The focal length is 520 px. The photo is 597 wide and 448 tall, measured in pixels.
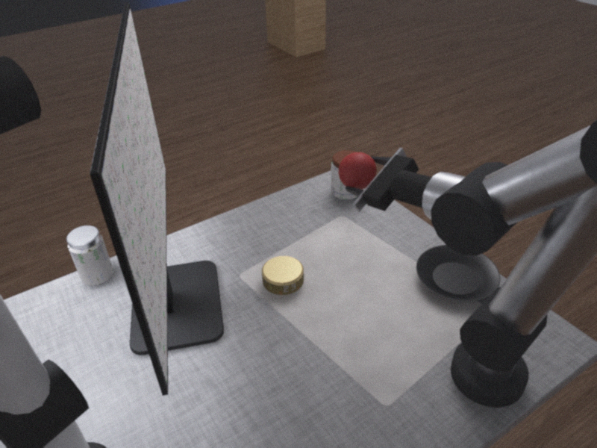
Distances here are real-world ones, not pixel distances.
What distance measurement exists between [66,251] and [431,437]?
185.0 centimetres

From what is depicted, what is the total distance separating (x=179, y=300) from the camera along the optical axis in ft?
3.308

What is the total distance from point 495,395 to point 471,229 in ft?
1.031

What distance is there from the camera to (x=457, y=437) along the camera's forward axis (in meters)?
0.784

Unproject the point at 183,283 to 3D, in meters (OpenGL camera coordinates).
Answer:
(-0.232, -0.120, -1.045)

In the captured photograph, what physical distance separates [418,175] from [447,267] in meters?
0.379

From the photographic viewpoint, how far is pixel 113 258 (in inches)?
44.28

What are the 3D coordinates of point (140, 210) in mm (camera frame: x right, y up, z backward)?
(-215, 19, -703)

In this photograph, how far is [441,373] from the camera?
0.874m

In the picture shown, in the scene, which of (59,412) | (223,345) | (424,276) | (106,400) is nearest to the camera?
(59,412)

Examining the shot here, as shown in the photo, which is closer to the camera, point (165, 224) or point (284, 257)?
point (165, 224)

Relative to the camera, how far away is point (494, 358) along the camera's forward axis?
0.761 m

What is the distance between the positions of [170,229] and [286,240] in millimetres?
1251

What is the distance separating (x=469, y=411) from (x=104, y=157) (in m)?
0.662

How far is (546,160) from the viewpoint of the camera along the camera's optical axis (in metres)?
0.577

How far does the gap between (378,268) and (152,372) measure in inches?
19.19

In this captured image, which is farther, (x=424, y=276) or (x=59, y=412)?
(x=424, y=276)

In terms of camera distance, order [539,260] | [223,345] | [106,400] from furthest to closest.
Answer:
1. [223,345]
2. [106,400]
3. [539,260]

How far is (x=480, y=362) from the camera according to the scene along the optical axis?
0.787 m

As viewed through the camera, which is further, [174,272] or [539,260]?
[174,272]

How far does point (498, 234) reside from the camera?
63.2 cm

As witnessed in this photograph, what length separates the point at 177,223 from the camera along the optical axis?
2.319 metres

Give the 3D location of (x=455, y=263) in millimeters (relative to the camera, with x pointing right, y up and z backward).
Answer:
(327, -83, -1077)
